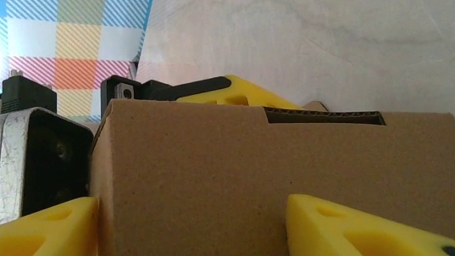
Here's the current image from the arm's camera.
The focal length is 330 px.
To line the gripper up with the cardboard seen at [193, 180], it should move 0.0in left and 0.4in up.
